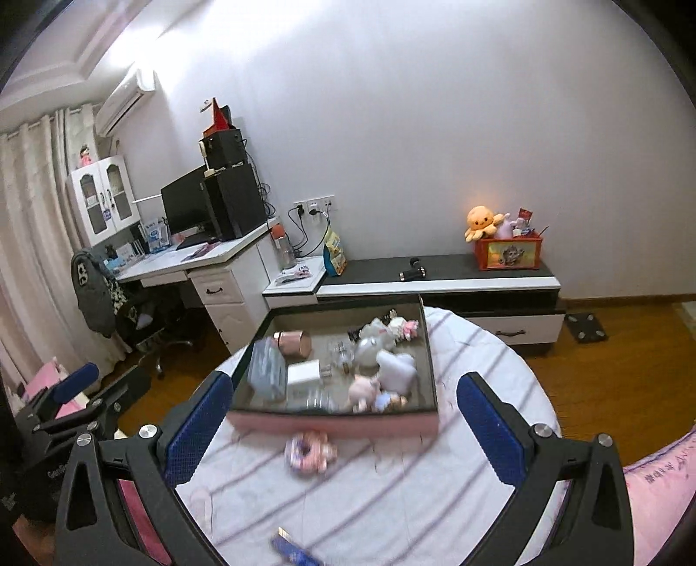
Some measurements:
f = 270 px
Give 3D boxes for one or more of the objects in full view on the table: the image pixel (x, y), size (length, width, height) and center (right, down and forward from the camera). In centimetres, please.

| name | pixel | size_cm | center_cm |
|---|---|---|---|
| pink donut toy | [311, 452] | [5.9, 4.8, 1.9] | [-4.1, 19.7, 26.3] |

